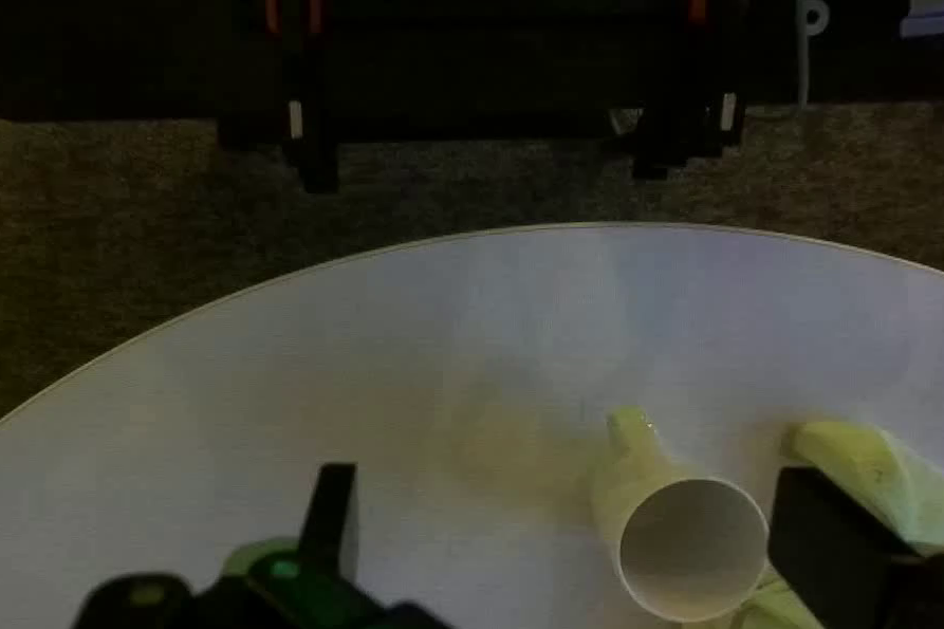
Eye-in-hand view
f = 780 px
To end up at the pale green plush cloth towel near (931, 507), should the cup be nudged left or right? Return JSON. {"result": "right"}
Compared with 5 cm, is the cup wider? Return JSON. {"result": true}
